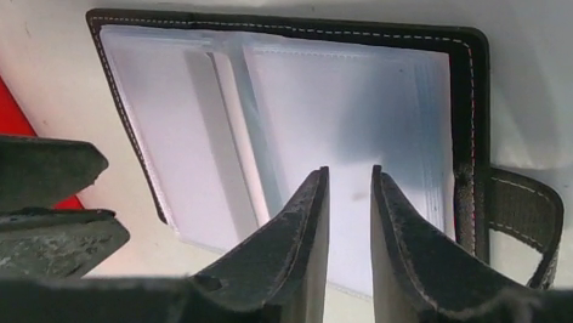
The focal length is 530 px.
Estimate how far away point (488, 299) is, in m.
0.07
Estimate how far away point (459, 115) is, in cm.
13.9
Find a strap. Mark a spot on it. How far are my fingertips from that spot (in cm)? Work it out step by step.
Where the fingertips would meet: pixel (348, 183), depth ≈ 14.9 cm
Strap: pixel (526, 205), depth ≈ 14.4 cm
Ahead = object depth - fingertip depth = 14.4 - 14.9 = -0.5 cm
Right of the fingertips ≈ 4.9 cm
Down from the fingertips ≈ 0.6 cm
Total distance = √(ahead² + right² + down²) = √((-0.5)² + 4.9² + 0.6²) = 5.0 cm
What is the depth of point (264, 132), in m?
0.18
